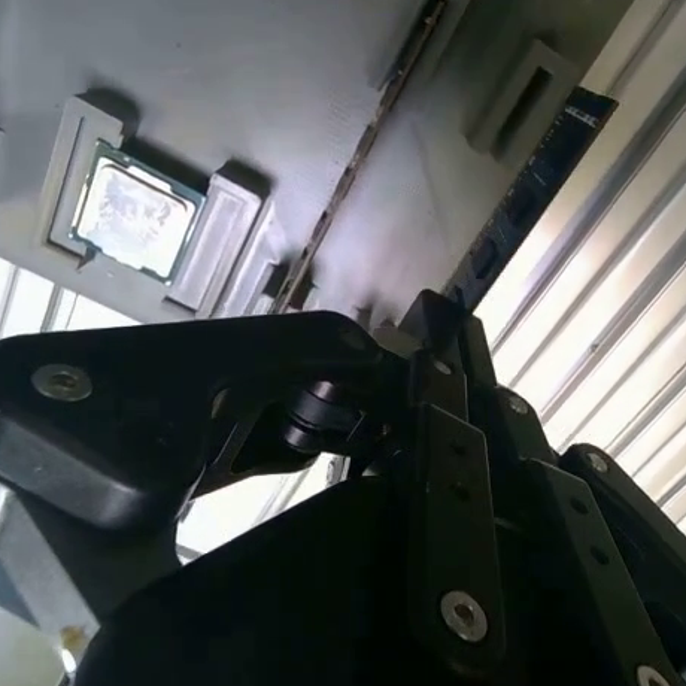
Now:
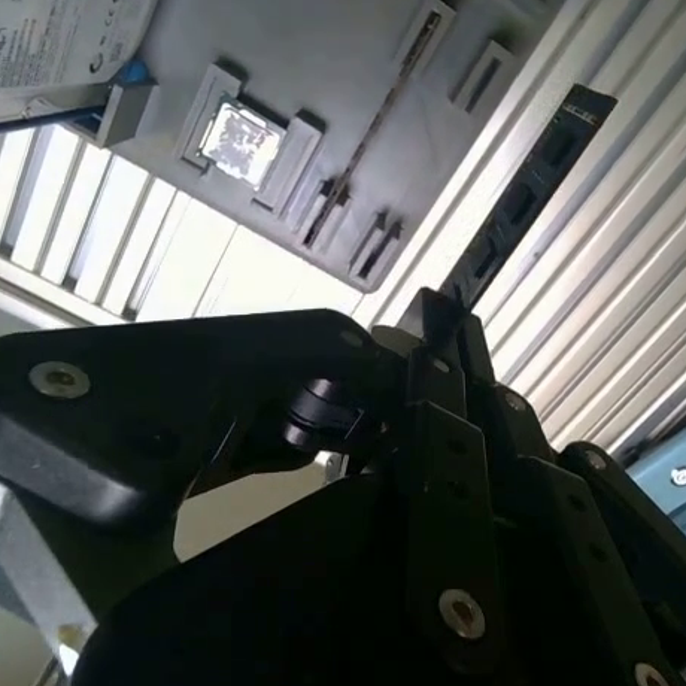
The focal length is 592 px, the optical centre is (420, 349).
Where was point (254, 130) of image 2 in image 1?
[153, 198]
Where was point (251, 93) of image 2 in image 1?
[148, 138]
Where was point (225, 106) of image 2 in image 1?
[103, 162]
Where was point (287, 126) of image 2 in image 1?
[205, 188]
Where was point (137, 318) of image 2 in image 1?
hidden
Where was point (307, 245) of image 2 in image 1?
hidden
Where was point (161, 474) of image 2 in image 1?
on the gripper
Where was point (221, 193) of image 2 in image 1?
[116, 290]
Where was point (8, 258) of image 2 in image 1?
out of view
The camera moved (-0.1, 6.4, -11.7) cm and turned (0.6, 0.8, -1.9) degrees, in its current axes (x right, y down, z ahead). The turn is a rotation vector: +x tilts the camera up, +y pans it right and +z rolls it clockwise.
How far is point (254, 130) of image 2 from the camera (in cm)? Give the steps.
Same point in image 1: (153, 198)
Lens distortion: small
Corrected for the turn = (153, 198) rotated by (-0.6, -0.8, 1.9) degrees = (149, 195)
Shift in x = 149 - 254 = -105 px
Pixels from centre = 149 - 420 = -271 px
Depth = (focal length * move right - pixels from centre * move ahead) / shift = (592 * (-0.1) - (-271) * (-11.7)) / (-105) = (-59.2 - 3170.7) / (-105) = -3229.9 / (-105) = 30.8 cm
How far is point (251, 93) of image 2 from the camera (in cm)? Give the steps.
Same point in image 1: (148, 138)
Lens distortion: small
Corrected for the turn = (148, 138) rotated by (-0.6, -0.8, 1.9) degrees = (146, 135)
Shift in x = 146 - 251 = -105 px
Pixels from centre = 146 - 420 = -274 px
Depth = (focal length * move right - pixels from centre * move ahead) / shift = (592 * (-0.1) - (-274) * (-11.7)) / (-105) = (-59.2 - 3205.8) / (-105) = -3265 / (-105) = 31.1 cm
